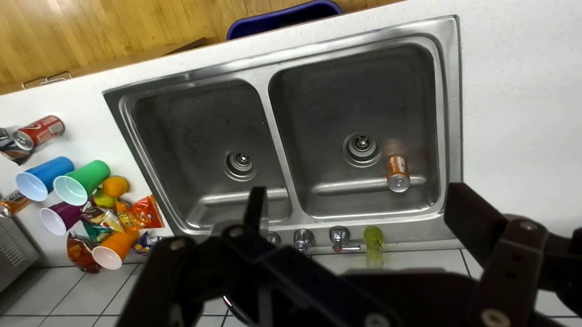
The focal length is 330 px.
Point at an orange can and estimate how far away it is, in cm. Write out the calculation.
Pixel: (398, 173)
Opposite edges: (398, 155), (398, 192)
Span in the image = 192 - 155 = 37 px
Physical span: about 10.0 cm
Distance from the camera = focal length * physical span / span in the image = 330 * 10.0 / 37 = 89.2 cm
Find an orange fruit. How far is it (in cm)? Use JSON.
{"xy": [115, 185], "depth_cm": 96.5}
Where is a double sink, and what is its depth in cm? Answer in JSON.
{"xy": [275, 122], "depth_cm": 79.1}
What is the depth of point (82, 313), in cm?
97.6
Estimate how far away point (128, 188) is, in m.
0.996
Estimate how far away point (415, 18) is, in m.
0.631
